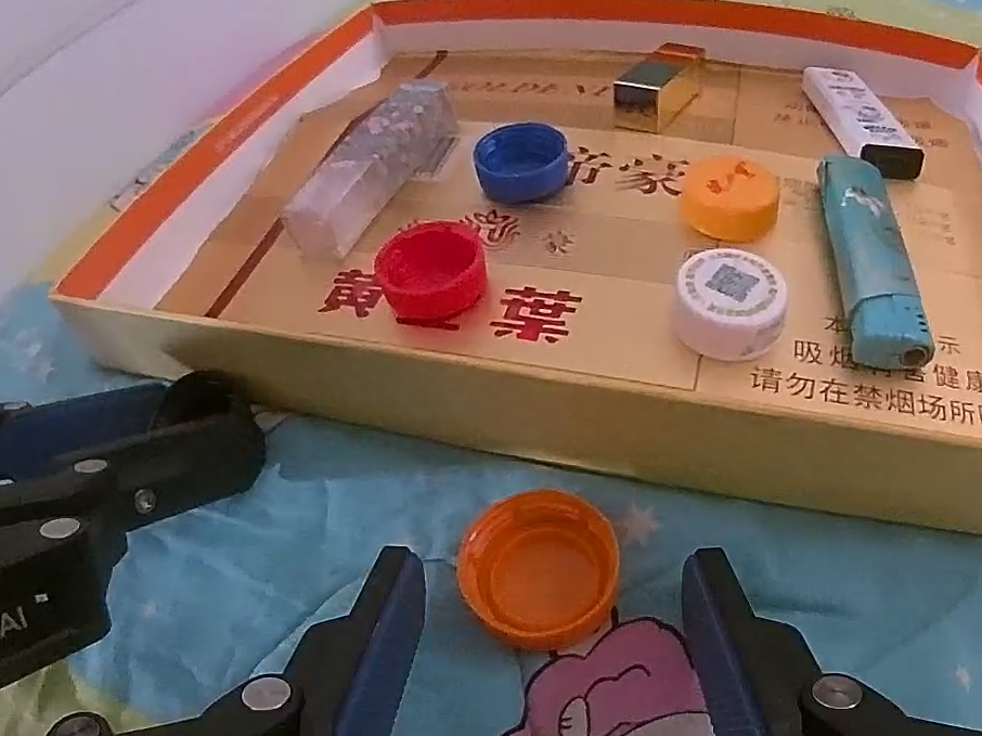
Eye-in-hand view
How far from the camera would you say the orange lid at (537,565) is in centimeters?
12.9
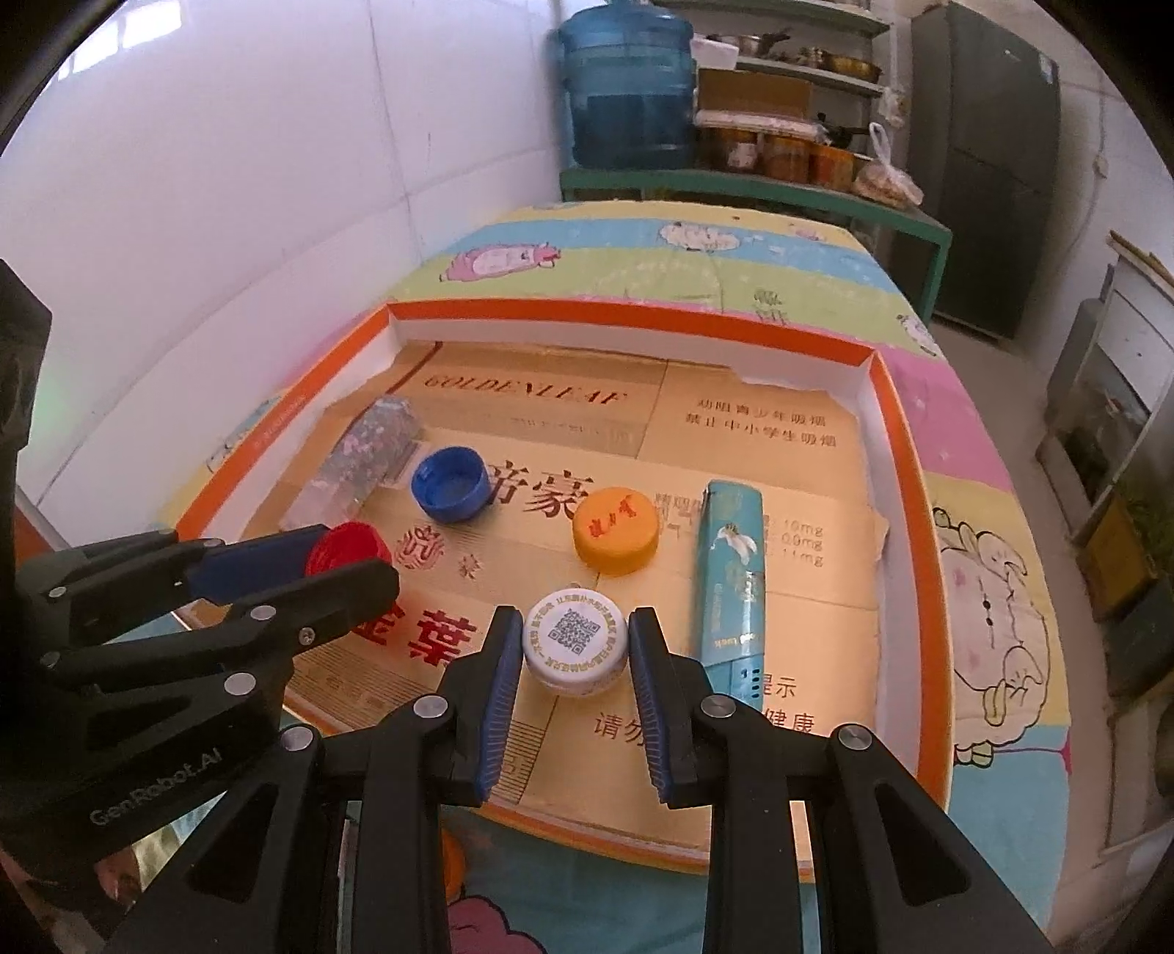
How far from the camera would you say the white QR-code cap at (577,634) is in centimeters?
11.9
